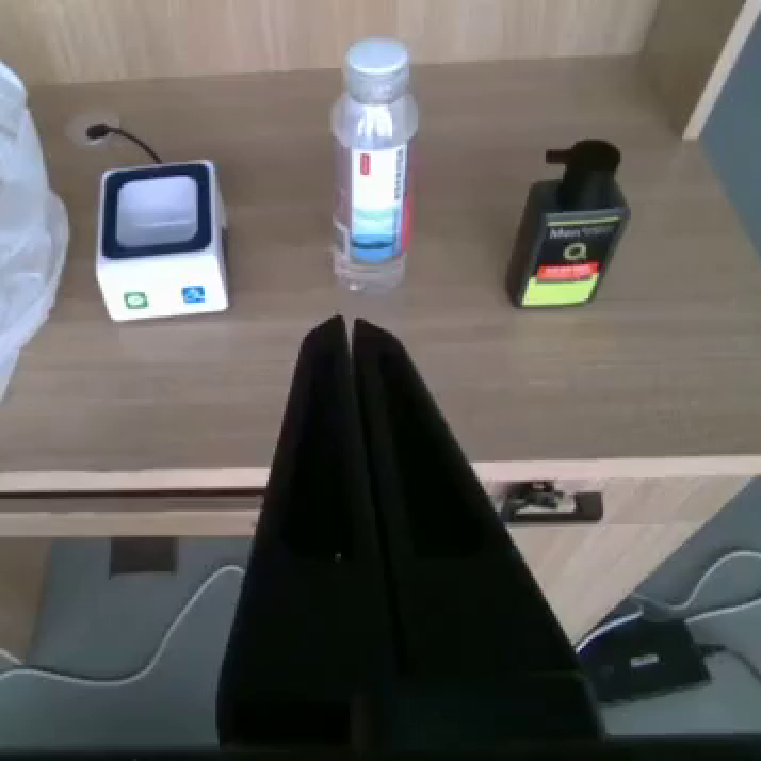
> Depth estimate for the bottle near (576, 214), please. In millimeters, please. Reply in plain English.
468 millimeters from the camera.
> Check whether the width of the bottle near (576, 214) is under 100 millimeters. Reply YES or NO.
YES.
